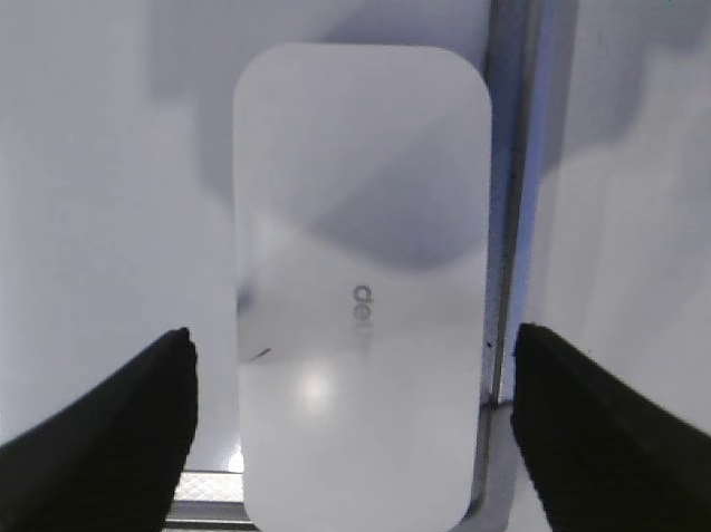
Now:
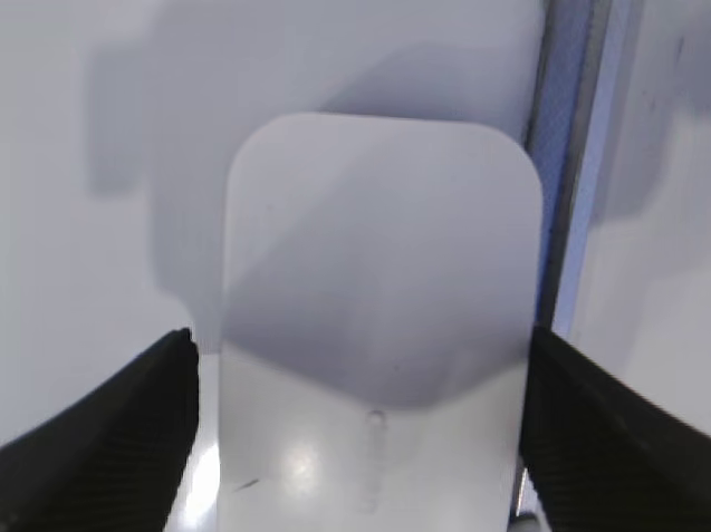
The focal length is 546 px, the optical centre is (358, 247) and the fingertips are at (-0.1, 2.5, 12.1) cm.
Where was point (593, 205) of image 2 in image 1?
[546, 131]
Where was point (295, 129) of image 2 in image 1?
[288, 56]
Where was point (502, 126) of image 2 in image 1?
[459, 51]
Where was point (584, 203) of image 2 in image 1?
[538, 127]
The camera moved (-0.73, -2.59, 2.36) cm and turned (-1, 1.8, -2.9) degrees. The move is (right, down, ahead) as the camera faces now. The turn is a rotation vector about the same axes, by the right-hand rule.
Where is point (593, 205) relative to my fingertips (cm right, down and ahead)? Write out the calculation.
In image 1: (546, 131)
Lens distortion: small
With the camera's turn undone = (546, 131) rotated by (1, -1.8, 2.9) degrees = (533, 131)
Parallax in y = 131 - 205 = -74 px
Pixels from centre = 131 - 247 = -116 px
Depth = (focal length × move down - pixels from centre × move ahead) / parallax = (546 × (-2.59) - (-116) × 2.36) / (-74) = (-1414.14 - (-273.76)) / (-74) = -1140.38 / (-74) = 15.4 cm
Right of the camera = (x - centre x) × depth / focal length = (593 - 358) × 15.4 / 546 = 6.6 cm
Down from the camera = (y - centre y) × depth / focal length = (205 - 247) × 15.4 / 546 = -1.2 cm
Offset = (right, down, depth) - fingertips = (6.6, -1.2, 15.4) - (-0.1, 2.5, 12.1) = (6.7, -3.7, 3.3) cm
Between the fingers? no
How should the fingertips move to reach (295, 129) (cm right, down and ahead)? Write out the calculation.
In image 1: (288, 56)
Lens distortion: small
With the camera's turn undone = (288, 56) rotated by (1, -1.8, 2.9) degrees = (280, 41)
Parallax in y = 41 - 129 = -88 px
Pixels from centre = 41 - 247 = -206 px
Depth = (focal length × move down - pixels from centre × move ahead) / parallax = (546 × (-2.59) - (-206) × 2.36) / (-88) = (-1414.14 - (-486.16)) / (-88) = -927.98 / (-88) = 10.5 cm
Right of the camera = (x - centre x) × depth / focal length = (295 - 358) × 10.5 / 546 = -1.2 cm
Down from the camera = (y - centre y) × depth / focal length = (129 - 247) × 10.5 / 546 = -2.3 cm
Offset = (right, down, depth) - fingertips = (-1.2, -2.3, 10.5) - (-0.1, 2.5, 12.1) = (-1.1, -4.8, -1.6) cm
Between the fingers? no
